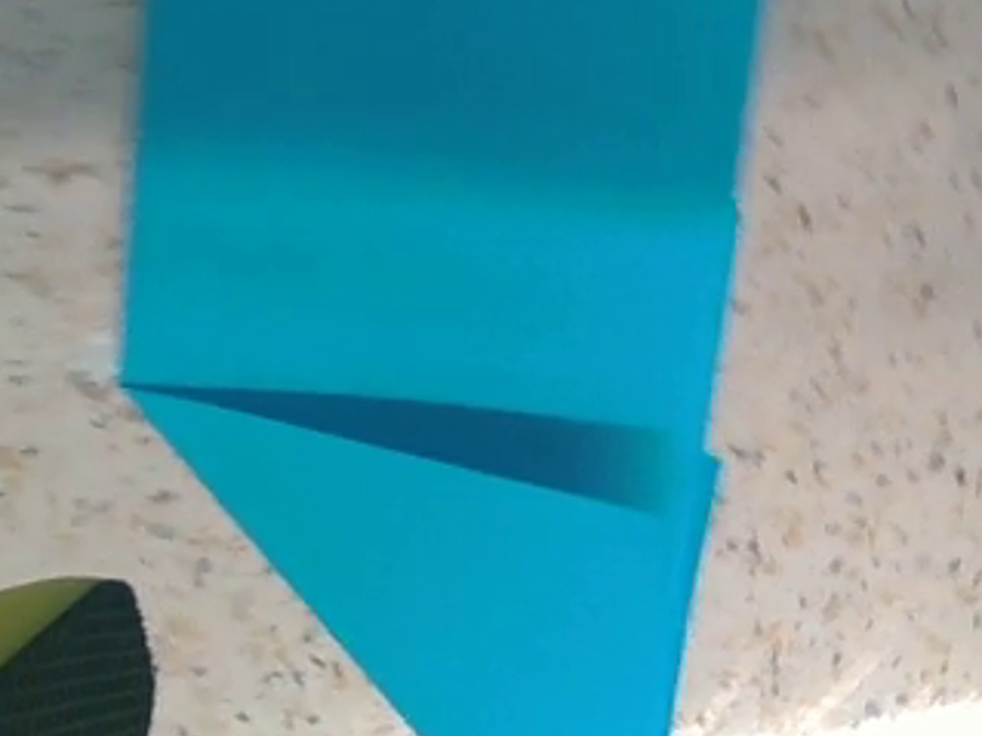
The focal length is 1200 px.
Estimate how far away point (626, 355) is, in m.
0.195
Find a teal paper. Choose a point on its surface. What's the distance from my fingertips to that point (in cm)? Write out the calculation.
Where the fingertips would meet: at (628, 641), depth: about 9.3 cm
Teal paper: at (444, 72), depth: about 19.4 cm
Forward = object depth - fingertip depth = 19.4 - 9.3 = 10.1 cm
Right of the fingertips: about -2.8 cm
Down from the fingertips: about -5.5 cm
Straight-line distance = sqrt(forward^2 + right^2 + down^2) = sqrt(10.1^2 + (-2.8)^2 + (-5.5)^2) = 11.8 cm
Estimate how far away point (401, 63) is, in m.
0.194
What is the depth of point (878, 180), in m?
0.221
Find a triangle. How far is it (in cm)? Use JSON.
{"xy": [512, 611], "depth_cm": 19.6}
